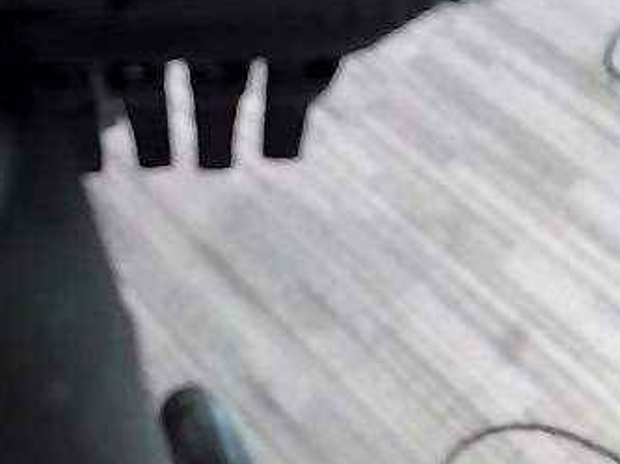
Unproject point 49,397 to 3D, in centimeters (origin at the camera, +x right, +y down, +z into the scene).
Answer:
(-3.7, 2.4, 7.8)

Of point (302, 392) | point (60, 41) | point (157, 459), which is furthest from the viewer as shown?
point (302, 392)

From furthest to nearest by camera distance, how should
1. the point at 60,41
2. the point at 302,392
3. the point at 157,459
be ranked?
1. the point at 302,392
2. the point at 157,459
3. the point at 60,41

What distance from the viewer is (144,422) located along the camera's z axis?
102 mm

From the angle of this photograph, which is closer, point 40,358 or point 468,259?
point 40,358

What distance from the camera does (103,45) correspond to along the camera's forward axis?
0.059m

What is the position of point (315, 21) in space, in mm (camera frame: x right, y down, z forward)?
(1, -23, 60)

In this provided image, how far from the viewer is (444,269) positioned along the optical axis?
0.606 metres

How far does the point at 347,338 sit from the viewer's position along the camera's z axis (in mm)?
582

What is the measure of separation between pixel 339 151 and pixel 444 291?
17.9cm

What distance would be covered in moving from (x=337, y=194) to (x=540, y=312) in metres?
0.222

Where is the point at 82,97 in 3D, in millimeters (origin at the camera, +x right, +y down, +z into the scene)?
(-32, -19, 74)

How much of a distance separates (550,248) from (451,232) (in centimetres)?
9.4

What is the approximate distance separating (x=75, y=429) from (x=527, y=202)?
0.604 m

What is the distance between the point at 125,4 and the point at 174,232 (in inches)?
21.99

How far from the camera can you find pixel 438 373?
22.89 inches

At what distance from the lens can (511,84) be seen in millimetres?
659

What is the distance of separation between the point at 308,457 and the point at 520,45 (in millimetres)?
499

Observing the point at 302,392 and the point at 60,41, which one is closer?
the point at 60,41

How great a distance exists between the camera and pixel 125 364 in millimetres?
92

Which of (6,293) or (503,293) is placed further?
(503,293)

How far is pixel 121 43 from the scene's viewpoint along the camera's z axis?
59 mm

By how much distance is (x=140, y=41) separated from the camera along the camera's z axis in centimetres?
5.9
